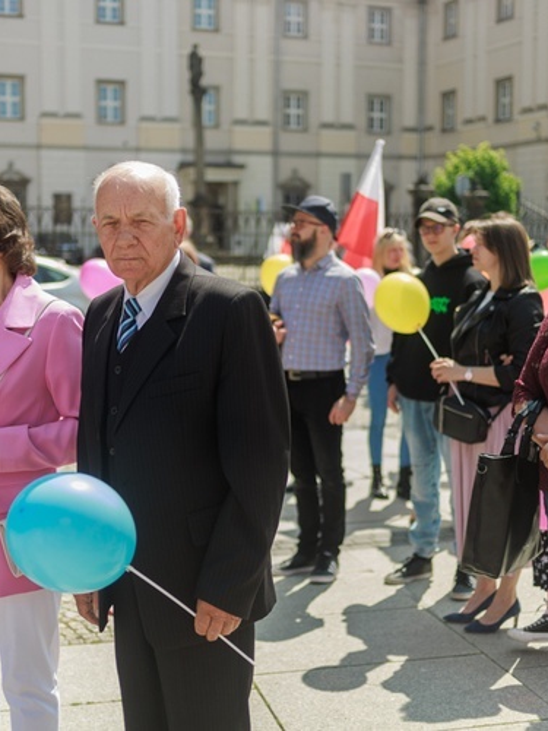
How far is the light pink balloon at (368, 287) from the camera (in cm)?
794.9
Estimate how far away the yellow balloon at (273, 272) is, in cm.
841.4
